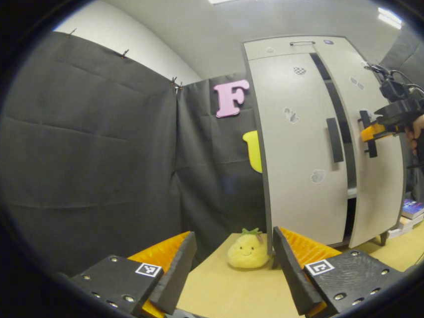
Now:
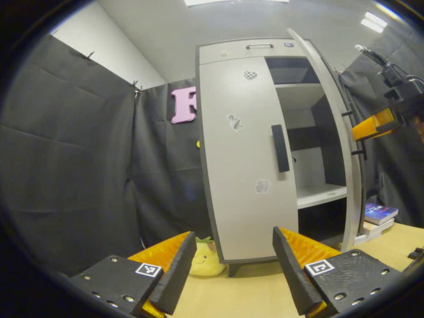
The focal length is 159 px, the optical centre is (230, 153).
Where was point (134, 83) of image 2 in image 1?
[173, 80]
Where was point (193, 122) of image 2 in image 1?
[238, 116]
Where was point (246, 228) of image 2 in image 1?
[299, 217]
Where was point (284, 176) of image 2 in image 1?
[338, 167]
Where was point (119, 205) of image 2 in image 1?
[163, 198]
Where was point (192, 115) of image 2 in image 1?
[236, 109]
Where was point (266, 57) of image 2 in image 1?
[311, 54]
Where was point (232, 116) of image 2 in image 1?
[288, 109]
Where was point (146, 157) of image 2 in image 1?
[191, 151]
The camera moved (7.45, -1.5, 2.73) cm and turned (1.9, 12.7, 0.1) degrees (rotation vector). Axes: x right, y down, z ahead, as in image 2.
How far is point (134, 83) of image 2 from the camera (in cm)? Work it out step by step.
In image 1: (173, 80)
Lens distortion: too large to triangulate
Depth by eye ≈ 113.6 cm
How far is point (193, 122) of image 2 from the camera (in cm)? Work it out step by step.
In image 1: (238, 116)
Lens distortion: too large to triangulate
Depth by eye ≈ 110.6 cm
